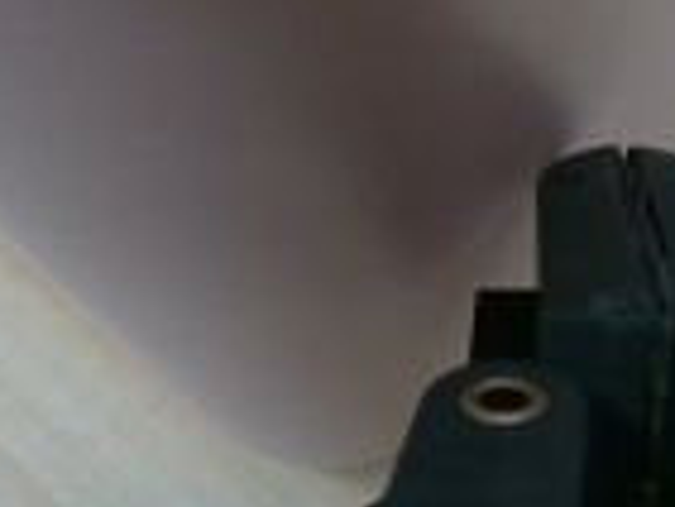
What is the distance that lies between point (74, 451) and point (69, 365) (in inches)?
0.50

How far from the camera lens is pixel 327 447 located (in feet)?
0.43

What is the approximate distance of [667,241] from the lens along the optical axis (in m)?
0.09

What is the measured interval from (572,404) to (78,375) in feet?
0.33

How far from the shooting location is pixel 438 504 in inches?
2.51

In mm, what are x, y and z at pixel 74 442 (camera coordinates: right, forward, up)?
(-35, 155, -26)

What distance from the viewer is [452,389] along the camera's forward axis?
75 mm

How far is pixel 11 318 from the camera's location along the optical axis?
164 mm

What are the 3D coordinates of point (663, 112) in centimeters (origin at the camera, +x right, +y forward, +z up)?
(4.8, 14.6, 2.1)

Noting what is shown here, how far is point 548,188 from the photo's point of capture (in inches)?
3.94

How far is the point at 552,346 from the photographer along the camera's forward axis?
7.9 centimetres

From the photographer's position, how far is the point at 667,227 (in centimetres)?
8.9

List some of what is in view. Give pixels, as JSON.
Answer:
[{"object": "pink wall", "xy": [236, 26]}]

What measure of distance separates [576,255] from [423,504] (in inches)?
1.20
